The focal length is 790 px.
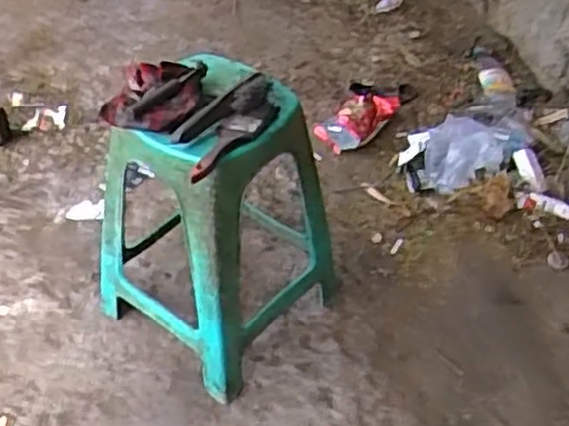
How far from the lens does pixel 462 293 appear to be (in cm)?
150.9

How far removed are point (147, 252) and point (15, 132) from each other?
591 mm

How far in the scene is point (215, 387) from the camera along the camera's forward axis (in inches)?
52.32

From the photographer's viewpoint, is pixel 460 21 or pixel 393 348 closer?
pixel 393 348

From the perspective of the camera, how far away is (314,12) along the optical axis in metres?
2.245

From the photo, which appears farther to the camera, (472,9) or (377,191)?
(472,9)

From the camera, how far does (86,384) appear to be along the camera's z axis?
1367 mm

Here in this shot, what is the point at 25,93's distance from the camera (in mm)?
1984

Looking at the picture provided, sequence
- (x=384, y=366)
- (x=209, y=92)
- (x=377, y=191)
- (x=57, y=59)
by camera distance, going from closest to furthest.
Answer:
(x=209, y=92) < (x=384, y=366) < (x=377, y=191) < (x=57, y=59)

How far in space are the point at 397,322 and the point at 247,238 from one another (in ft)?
1.171

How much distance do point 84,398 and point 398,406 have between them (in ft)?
1.760

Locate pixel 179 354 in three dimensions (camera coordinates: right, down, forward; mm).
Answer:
(-188, 255, 1413)

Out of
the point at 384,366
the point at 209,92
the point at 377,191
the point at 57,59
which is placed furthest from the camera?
the point at 57,59

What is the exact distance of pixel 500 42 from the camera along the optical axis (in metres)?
2.042

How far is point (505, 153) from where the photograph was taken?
169.7cm

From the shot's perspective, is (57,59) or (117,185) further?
(57,59)

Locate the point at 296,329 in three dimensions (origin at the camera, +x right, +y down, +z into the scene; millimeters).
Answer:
(22, 218, 1468)

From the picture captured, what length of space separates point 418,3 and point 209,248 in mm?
1360

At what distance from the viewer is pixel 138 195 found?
1695 millimetres

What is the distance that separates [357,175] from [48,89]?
0.844 meters

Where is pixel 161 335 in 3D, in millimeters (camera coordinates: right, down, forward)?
(-224, 225, 1442)

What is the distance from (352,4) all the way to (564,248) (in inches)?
40.41

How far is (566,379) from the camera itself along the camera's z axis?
1388 millimetres
